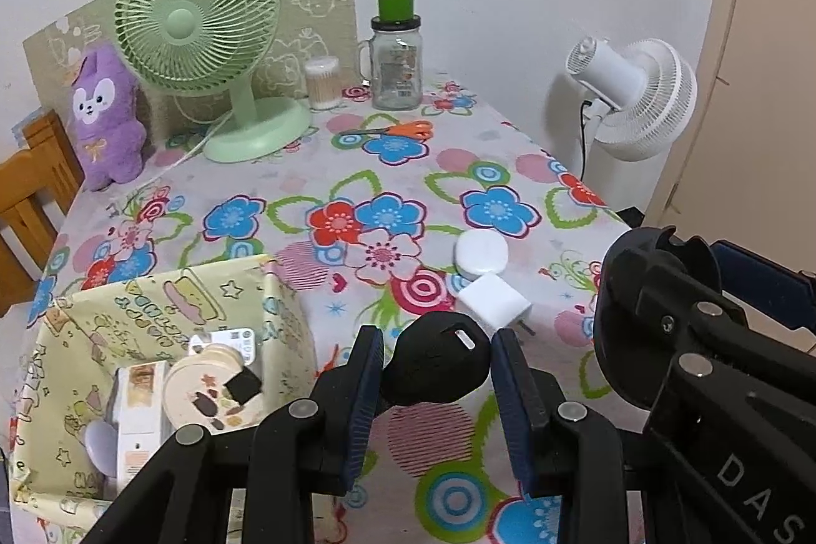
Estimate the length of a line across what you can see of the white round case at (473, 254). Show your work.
Physical span ~ 4.9 cm
Edges: (453, 258), (508, 248)
Apparent span = sqrt((508 - 453)**2 + (258 - 248)**2) = 56 px
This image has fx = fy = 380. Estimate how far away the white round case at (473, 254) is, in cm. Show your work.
Depth = focal length * physical span / apparent span = 380 * 4.9 / 56 = 33.3 cm
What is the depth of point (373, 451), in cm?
22.1
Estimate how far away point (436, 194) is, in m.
0.409
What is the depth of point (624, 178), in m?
1.207
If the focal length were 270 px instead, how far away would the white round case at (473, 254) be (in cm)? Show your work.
Depth = focal length * physical span / apparent span = 270 * 4.9 / 56 = 23.6 cm
